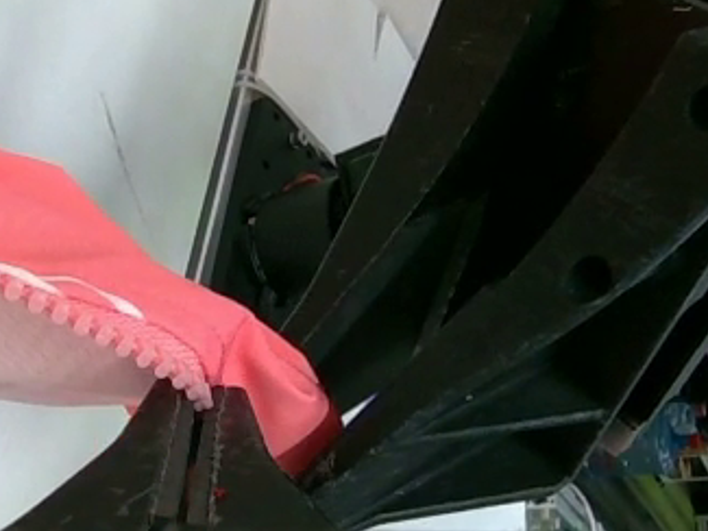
Question: How far off is pixel (153, 177) from whoever took this picture?
Answer: 44.2 cm

Question: Pick the nearer of pixel (223, 179) and pixel (59, 153).
Answer: Pixel (59, 153)

Question: How distant is pixel (336, 503) from pixel (153, 177)?
Answer: 31.6 cm

Question: Compare the depth of pixel (336, 503) and pixel (410, 257). Which is farther?
Answer: Pixel (410, 257)

Question: Is the separation between pixel (635, 305) and the camera under 30 cm? Write 1 for yes and 0 for no.
Answer: 1

Question: please estimate depth for pixel (613, 490)
Answer: 377.9 cm

Question: Kindly provide the distance between pixel (613, 490) and pixel (59, 153).
Answer: 375.0 cm

